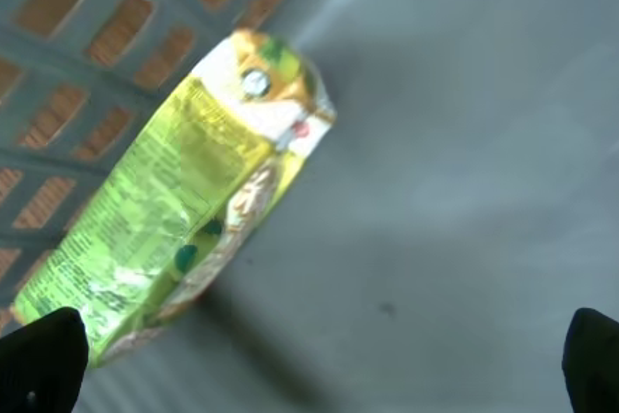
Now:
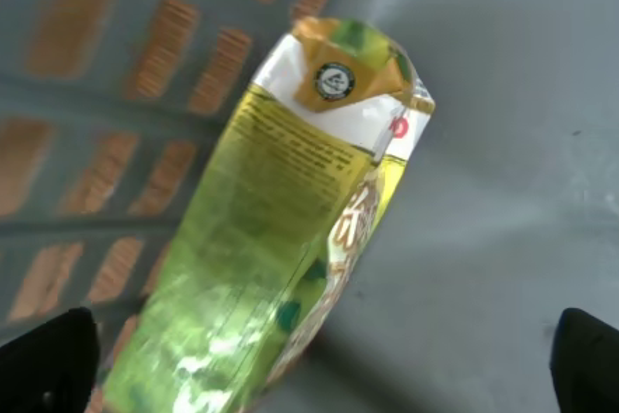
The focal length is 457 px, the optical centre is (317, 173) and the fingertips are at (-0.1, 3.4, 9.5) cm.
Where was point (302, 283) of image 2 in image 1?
[201, 233]
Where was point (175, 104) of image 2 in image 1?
[125, 75]
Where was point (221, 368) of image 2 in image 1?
[121, 293]
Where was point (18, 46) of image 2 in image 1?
[15, 6]
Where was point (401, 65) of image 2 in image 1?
[308, 81]
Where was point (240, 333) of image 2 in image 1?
[142, 266]
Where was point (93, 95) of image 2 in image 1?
[62, 54]
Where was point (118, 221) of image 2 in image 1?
[57, 161]
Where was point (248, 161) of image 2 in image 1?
[176, 131]
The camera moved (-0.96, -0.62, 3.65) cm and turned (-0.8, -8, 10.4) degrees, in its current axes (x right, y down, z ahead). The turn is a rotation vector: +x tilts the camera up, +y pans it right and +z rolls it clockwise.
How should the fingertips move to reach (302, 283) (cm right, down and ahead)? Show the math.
In image 1: (201, 233)
Lens distortion: small
With the camera's turn undone = (201, 233) rotated by (0.8, 8, -10.4) degrees = (279, 239)
Shift in y = 239 - 283 = -44 px
Pixels from centre = 239 - 173 = 66 px
Depth = (focal length × move down - pixels from centre × move ahead) / shift = (457 × (-0.62) - 66 × 3.65) / (-44) = (-283.34 - 240.9) / (-44) = -524.24 / (-44) = 11.9 cm
Right of the camera = (x - centre x) × depth / focal length = (302 - 317) × 11.9 / 457 = -0.4 cm
Down from the camera = (y - centre y) × depth / focal length = (283 - 173) × 11.9 / 457 = 2.9 cm
Offset = (right, down, depth) - fingertips = (-0.4, 2.9, 11.9) - (-0.1, 3.4, 9.5) = (-0.3, -0.5, 2.4) cm
Between the fingers? no
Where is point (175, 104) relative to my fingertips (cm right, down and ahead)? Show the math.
In image 1: (125, 75)
Lens distortion: small
With the camera's turn undone = (125, 75) rotated by (0.8, 8, -10.4) degrees = (182, 102)
Shift in x = 182 - 175 = 7 px, too small to triangulate
Estimated depth ≈ 12.4 cm
Right of the camera = (x - centre x) × depth / focal length = (175 - 317) × 12.4 / 457 = -3.9 cm
Down from the camera = (y - centre y) × depth / focal length = (104 - 173) × 12.4 / 457 = -1.9 cm
Offset = (right, down, depth) - fingertips = (-3.9, -1.9, 12.4) - (-0.1, 3.4, 9.5) = (-3.8, -5.3, 2.9) cm
Between the fingers? no
